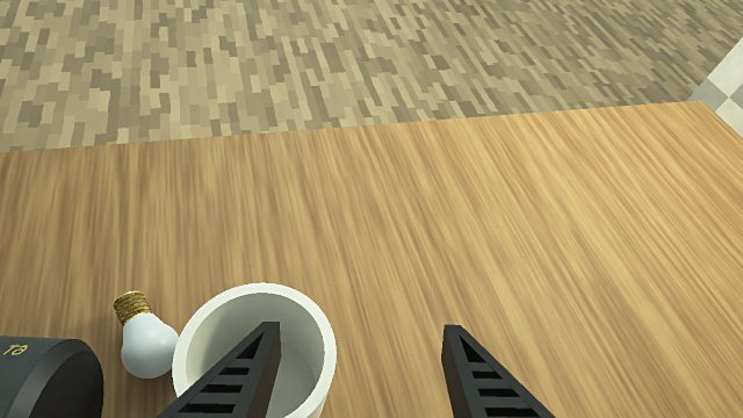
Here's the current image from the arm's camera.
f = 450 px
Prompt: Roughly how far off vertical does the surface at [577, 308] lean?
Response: 90 degrees

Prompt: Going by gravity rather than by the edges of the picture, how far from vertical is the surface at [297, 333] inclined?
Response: 1 degree

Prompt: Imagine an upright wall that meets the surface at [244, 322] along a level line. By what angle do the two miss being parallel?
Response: 1 degree

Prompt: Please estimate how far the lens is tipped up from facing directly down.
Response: 39 degrees

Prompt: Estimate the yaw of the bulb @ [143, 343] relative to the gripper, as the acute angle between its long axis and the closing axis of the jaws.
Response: 53 degrees

